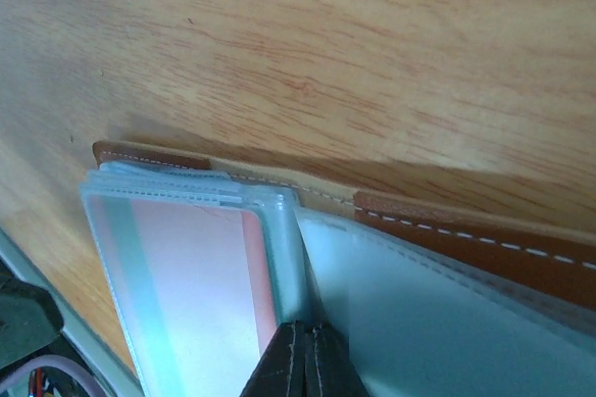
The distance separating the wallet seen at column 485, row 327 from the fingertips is 4.4 cm.
